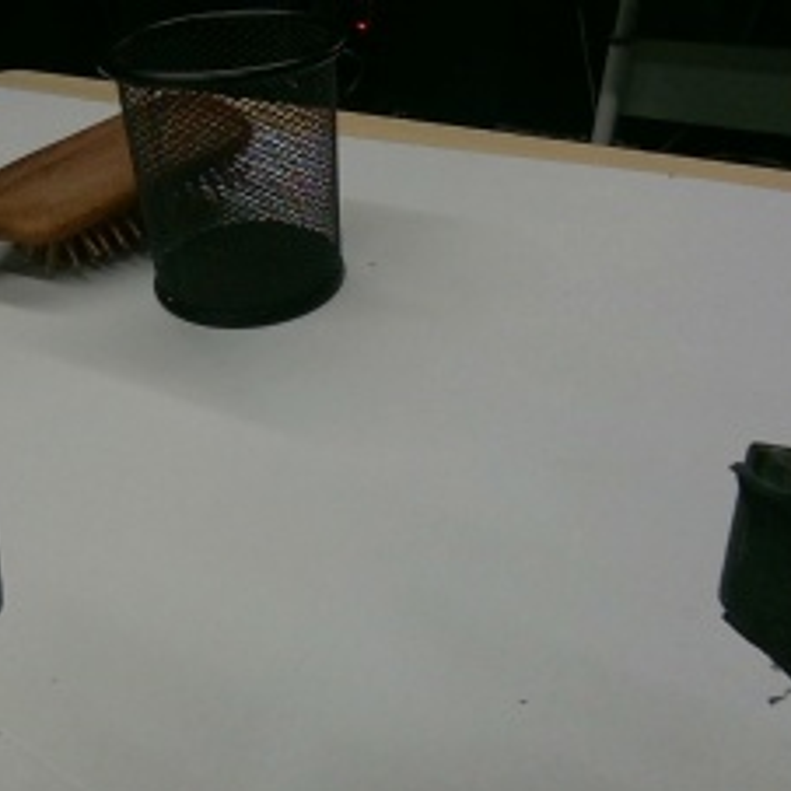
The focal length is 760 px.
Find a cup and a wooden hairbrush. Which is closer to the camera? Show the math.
Cup: at (225, 75), depth ~ 24.1 cm
Wooden hairbrush: at (50, 204), depth ~ 32.5 cm
Depths: 24.1 < 32.5
Closer: cup
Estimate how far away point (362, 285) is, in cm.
32.2
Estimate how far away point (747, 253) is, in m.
0.320
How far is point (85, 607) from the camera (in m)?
0.204
